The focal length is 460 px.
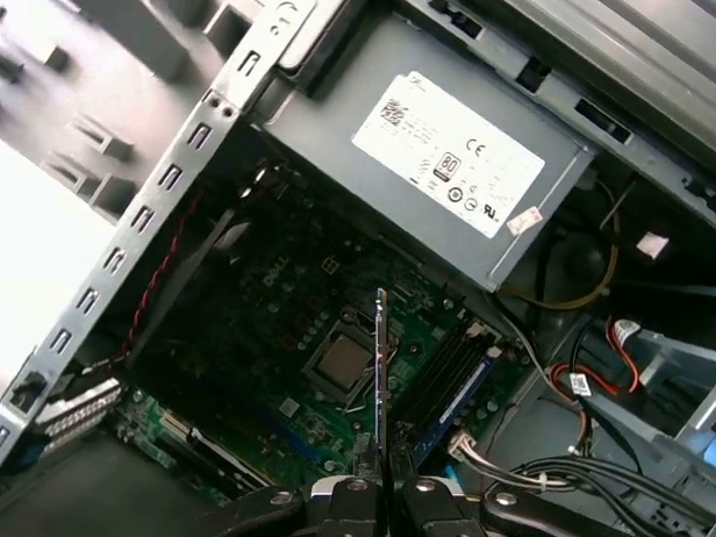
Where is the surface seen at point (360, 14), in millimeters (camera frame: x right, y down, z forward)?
(1, -113, 205)

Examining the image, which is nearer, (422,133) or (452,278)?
(422,133)

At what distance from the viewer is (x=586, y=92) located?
196 mm

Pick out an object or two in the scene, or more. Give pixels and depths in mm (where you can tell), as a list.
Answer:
- ram [379,363]
- power supply [448,164]: 210 mm

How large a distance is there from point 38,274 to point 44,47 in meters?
0.179

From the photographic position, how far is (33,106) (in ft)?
1.198

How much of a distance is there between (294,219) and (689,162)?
246mm

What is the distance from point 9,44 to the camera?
363mm

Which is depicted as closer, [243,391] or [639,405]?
[639,405]

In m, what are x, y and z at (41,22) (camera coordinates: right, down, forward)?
(-0.251, -0.195, 0.362)

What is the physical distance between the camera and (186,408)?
11.70 inches

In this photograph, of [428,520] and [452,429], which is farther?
[452,429]

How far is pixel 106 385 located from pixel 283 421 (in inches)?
5.14

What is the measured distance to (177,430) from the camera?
0.351 metres

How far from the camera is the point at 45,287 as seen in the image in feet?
1.230

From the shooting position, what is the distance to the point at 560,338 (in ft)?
1.179

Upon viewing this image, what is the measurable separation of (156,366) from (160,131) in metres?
0.184

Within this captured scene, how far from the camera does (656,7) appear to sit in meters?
0.355
